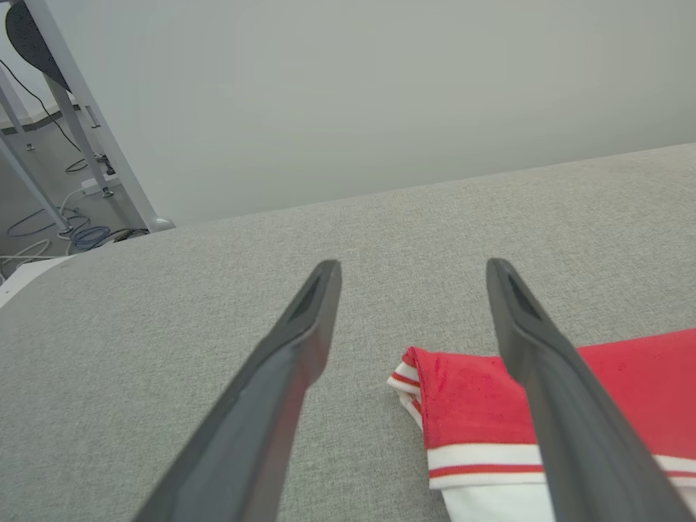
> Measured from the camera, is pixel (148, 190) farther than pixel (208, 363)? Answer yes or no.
Yes.
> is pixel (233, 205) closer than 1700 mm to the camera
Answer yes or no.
Yes.
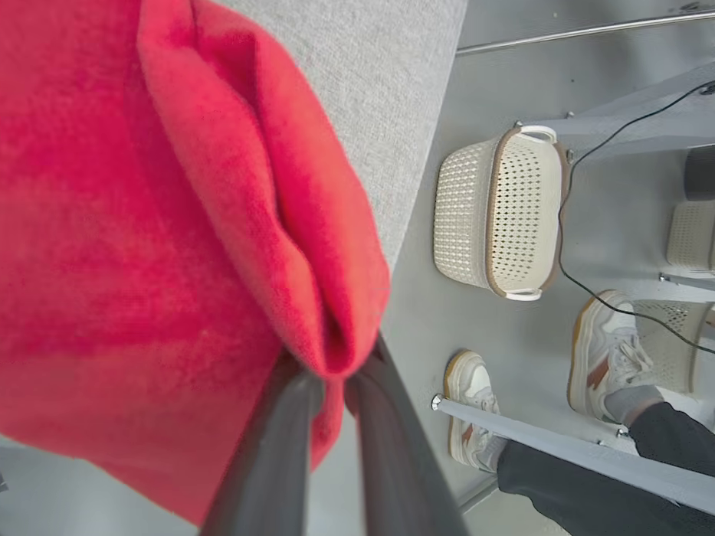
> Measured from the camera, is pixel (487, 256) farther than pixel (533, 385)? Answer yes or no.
No.
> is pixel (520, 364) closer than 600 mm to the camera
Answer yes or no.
No.
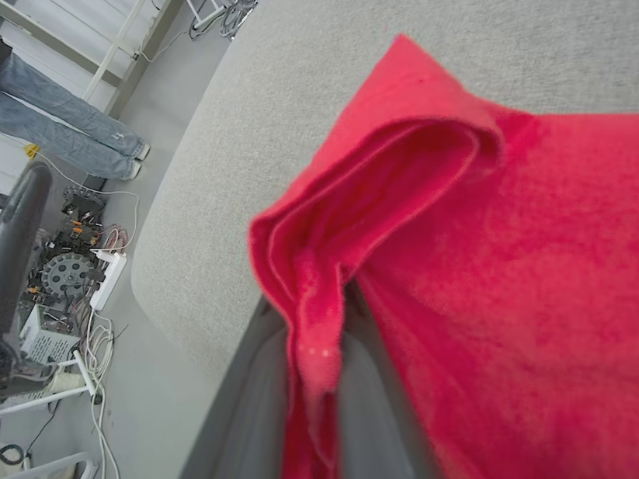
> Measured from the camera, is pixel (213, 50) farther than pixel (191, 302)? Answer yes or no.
Yes.
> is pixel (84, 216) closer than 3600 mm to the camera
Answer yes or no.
Yes.
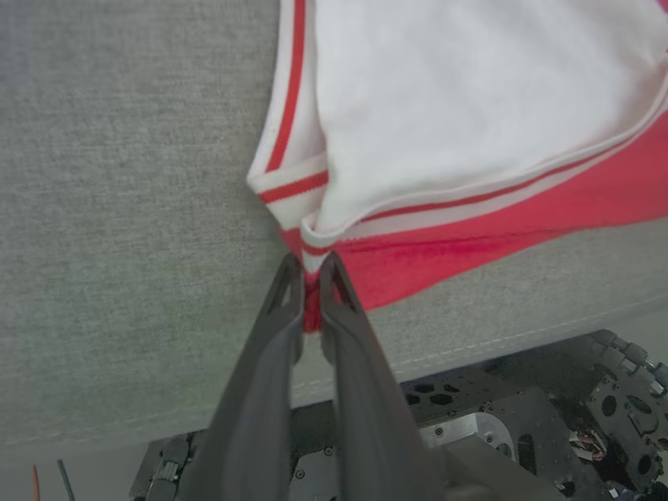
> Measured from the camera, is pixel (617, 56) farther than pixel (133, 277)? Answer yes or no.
Yes.
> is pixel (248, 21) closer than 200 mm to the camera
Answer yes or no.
Yes.
